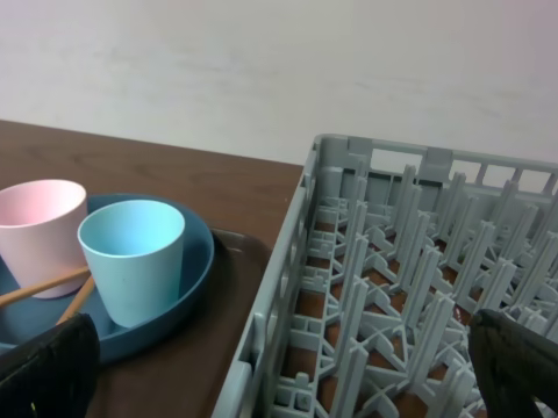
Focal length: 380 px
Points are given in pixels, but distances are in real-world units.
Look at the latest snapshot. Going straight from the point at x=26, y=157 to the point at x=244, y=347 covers 56 cm.
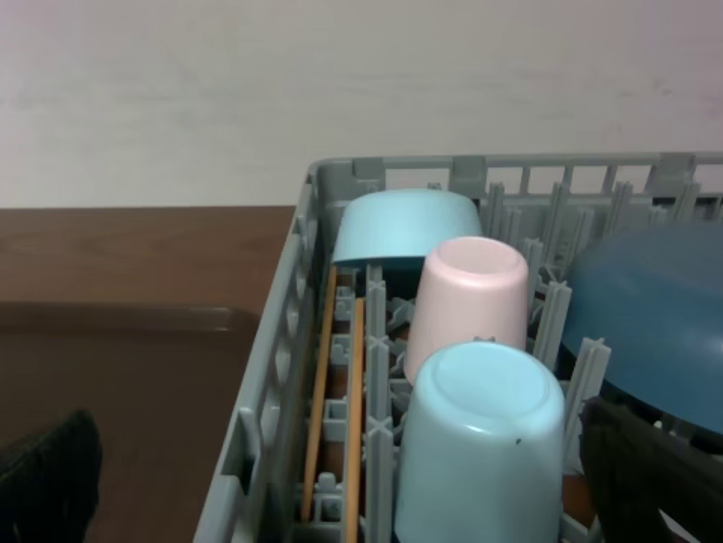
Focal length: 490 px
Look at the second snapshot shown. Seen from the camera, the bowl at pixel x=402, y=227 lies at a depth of 33 cm.
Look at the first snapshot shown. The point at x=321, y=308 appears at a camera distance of 33 cm.
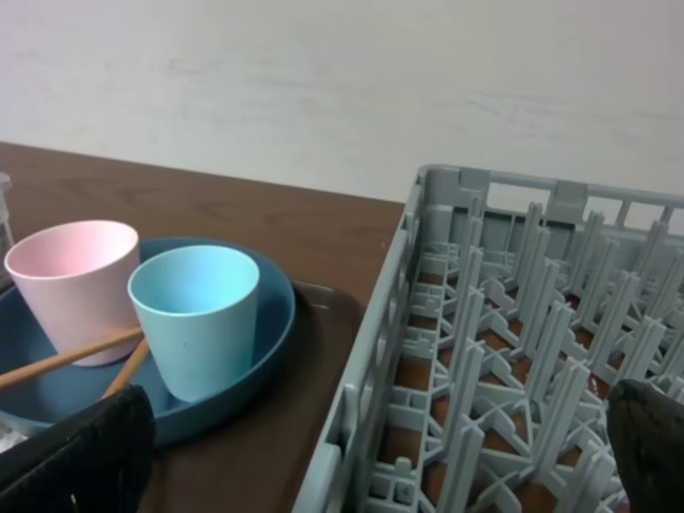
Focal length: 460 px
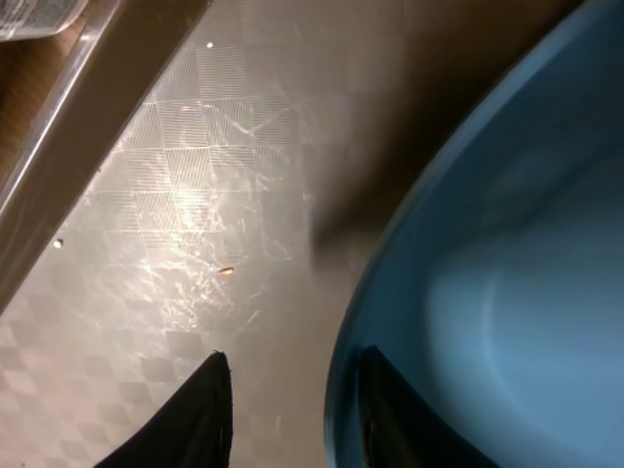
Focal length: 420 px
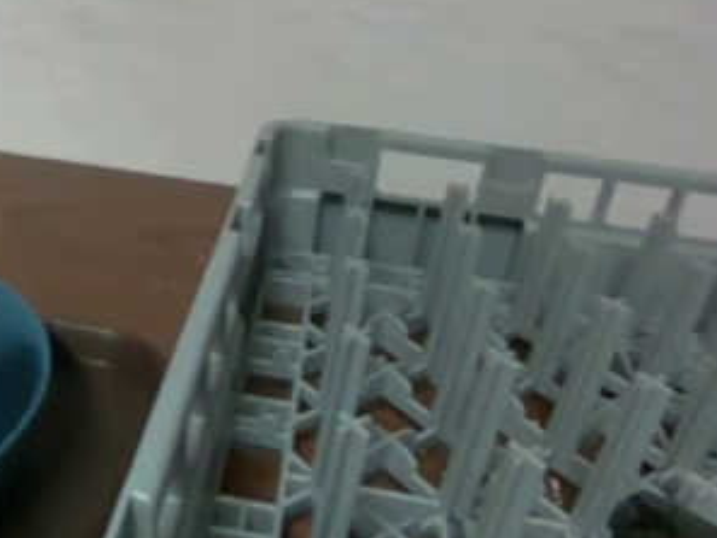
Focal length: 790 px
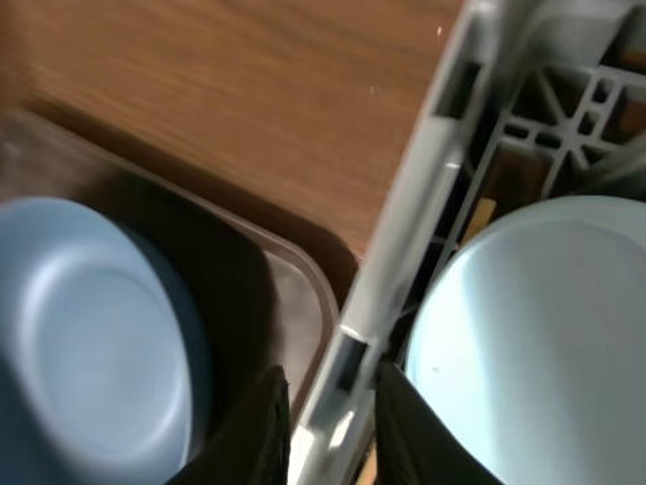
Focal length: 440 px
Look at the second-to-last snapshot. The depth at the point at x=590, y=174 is 48 cm.
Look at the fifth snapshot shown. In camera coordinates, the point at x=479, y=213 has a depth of 47 cm.
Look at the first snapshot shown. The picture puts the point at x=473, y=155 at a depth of 44 cm.
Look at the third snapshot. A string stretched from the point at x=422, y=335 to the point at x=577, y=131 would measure 32 cm.
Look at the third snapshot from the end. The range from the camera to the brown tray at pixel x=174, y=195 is 12 cm.
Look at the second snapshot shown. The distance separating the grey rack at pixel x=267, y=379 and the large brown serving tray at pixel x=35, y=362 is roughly 26 cm.
